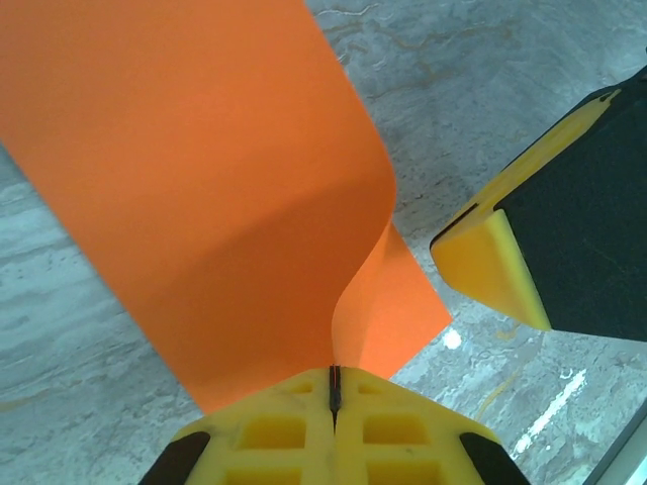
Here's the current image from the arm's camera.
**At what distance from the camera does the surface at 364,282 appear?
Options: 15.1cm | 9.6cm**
15.1cm

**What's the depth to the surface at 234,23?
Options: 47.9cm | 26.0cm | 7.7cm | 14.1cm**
14.1cm

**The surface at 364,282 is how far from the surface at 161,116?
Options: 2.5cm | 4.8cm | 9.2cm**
9.2cm

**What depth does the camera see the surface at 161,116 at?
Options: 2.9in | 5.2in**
5.2in

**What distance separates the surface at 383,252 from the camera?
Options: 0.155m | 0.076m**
0.155m

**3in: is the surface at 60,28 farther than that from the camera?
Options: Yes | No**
Yes

